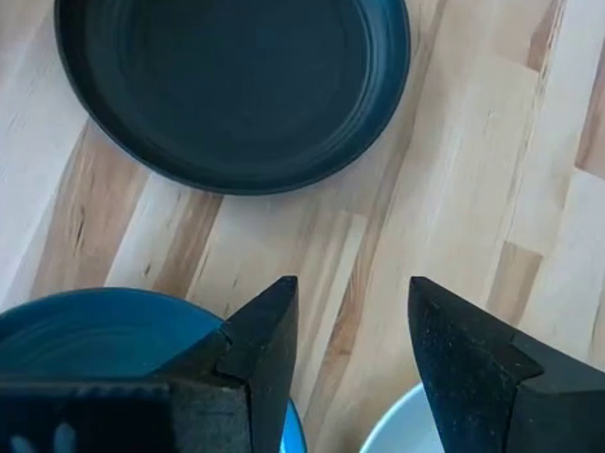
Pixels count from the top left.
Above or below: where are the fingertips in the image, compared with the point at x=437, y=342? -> In the image, the fingertips are above the point at x=437, y=342.
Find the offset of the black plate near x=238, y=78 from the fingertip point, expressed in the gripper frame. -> Travel 6 cm to the left, 5 cm up and 17 cm forward.
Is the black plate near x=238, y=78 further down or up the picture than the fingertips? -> In the picture, the black plate near x=238, y=78 appears further up.
